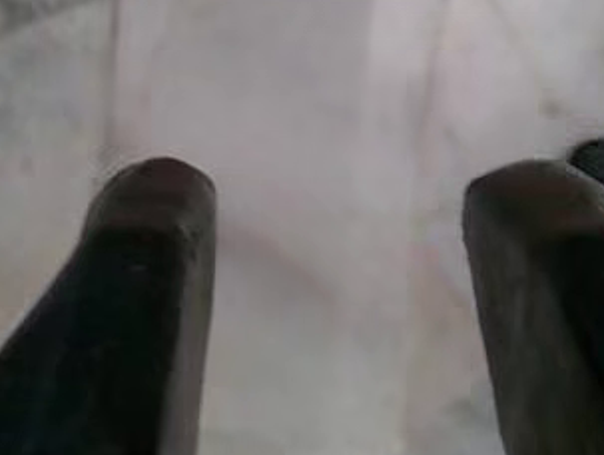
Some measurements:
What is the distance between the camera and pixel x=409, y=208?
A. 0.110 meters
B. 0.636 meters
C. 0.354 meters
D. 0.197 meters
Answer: B
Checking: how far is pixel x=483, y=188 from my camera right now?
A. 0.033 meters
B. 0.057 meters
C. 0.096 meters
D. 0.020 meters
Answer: C
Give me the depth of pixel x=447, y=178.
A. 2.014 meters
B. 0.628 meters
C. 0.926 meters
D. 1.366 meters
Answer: B
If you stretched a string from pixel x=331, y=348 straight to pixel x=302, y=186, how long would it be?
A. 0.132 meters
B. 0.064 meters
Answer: A
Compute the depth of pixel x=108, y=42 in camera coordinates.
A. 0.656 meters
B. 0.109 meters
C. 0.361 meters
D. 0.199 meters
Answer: A
